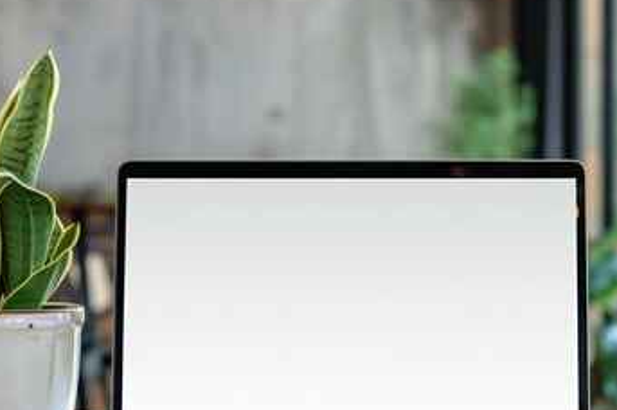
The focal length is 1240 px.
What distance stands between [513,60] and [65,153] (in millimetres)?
2578

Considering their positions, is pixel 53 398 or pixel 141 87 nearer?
pixel 53 398

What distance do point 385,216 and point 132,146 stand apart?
6081 millimetres

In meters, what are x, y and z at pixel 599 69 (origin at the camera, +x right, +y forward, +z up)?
(1.24, 5.23, 0.58)

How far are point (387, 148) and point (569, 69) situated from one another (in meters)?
1.55

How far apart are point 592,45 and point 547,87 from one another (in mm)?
678

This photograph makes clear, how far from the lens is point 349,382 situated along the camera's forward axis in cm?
111

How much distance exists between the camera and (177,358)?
3.67 ft

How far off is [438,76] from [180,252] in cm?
611

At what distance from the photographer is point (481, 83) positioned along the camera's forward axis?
6278 mm

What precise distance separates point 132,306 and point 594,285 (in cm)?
281

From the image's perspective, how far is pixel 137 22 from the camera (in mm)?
7146

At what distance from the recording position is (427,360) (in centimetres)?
111

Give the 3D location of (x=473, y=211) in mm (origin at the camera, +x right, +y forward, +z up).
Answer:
(152, 1131, -6)

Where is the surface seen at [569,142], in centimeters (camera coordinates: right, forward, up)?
(123, 578, 29)

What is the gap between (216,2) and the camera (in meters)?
7.14

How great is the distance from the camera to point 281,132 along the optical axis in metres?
7.15

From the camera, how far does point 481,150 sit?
243 inches

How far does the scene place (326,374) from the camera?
1114 mm

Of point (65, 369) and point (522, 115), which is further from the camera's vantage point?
point (522, 115)
